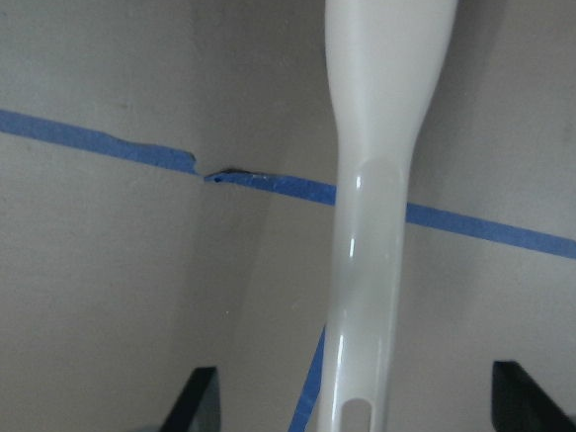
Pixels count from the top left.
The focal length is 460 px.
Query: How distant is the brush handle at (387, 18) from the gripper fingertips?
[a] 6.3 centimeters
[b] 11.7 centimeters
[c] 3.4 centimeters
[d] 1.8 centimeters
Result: b
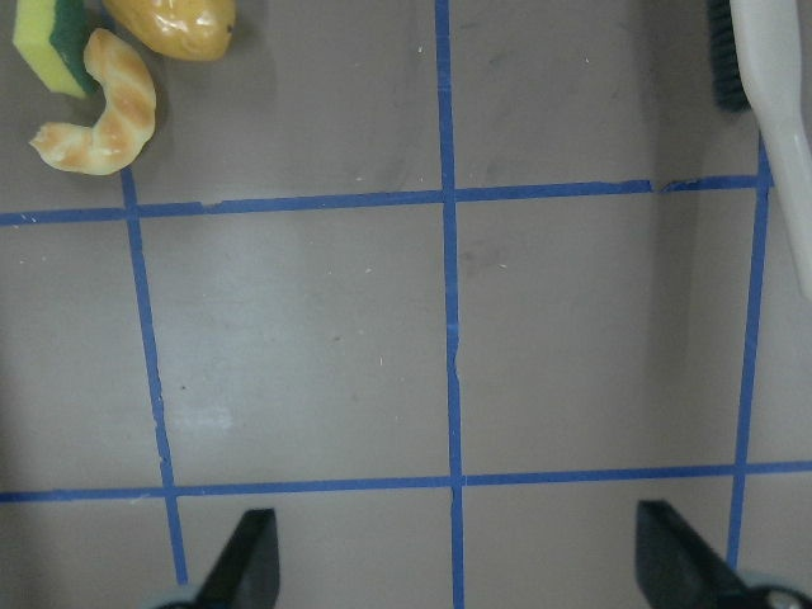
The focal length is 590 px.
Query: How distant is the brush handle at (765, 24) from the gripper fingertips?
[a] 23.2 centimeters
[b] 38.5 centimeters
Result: b
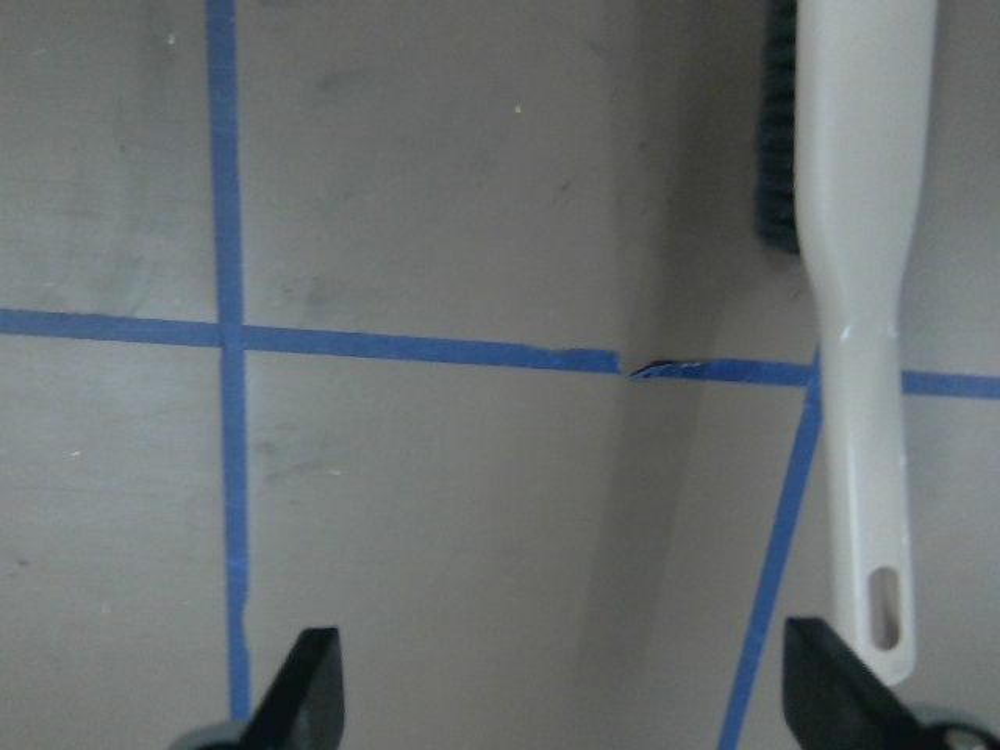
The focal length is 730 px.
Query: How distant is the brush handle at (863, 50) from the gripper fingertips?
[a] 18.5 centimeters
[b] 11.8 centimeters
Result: a
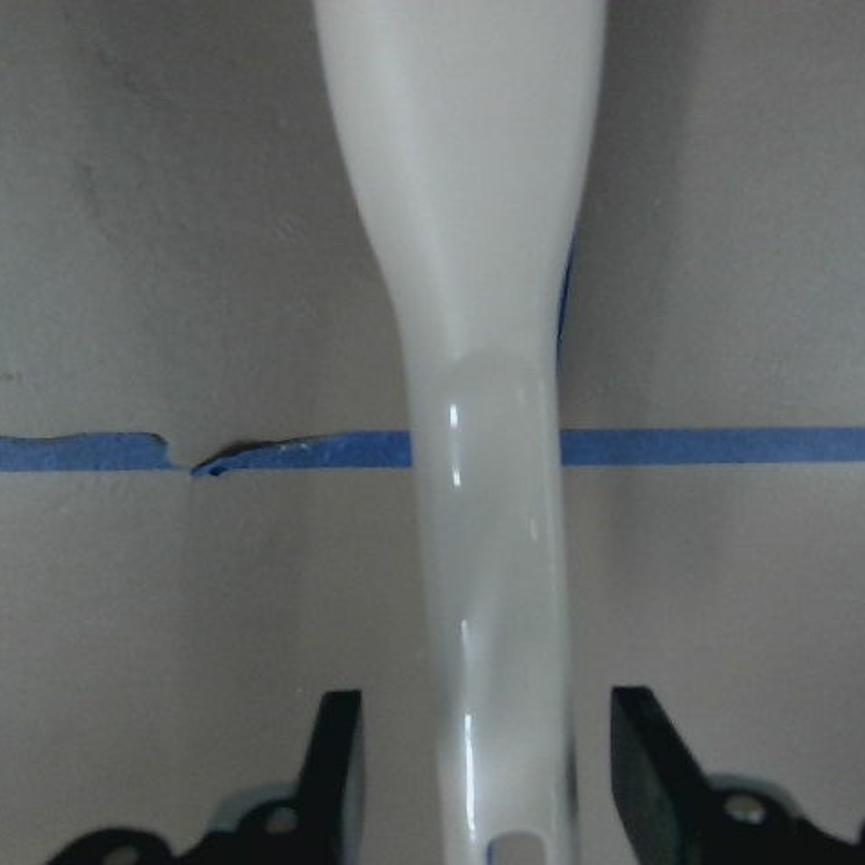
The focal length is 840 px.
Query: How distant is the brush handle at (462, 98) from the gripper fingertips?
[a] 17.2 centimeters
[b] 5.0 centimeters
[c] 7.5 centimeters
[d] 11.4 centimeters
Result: d
